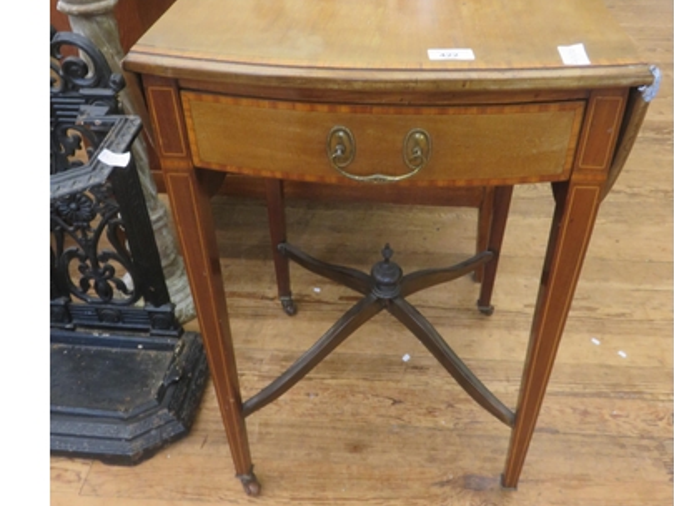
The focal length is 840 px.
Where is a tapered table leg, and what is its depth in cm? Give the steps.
Location: (200, 268)
Edge pixels: (160, 79), (253, 495)
Size in pixels = sqrt((253 - 160)^2 + (495 - 79)^2) = 426 px
Physical size ≈ 53.9 cm
Depth = focal length * physical size / size in pixels = 840 * 53.9 / 426 = 106.3 cm
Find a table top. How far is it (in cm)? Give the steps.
Location: (391, 19)
Edge pixels: (167, 14), (626, 34)
Size in pixels = sqrt((626 - 167)^2 + (34 - 14)^2) = 459 px
Physical size ≈ 54.3 cm
Depth = focal length * physical size / size in pixels = 840 * 54.3 / 459 = 99.4 cm
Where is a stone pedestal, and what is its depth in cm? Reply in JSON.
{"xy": [100, 29], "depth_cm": 136.0}
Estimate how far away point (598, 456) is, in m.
1.363
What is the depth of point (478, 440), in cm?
138.7
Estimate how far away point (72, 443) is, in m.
1.356
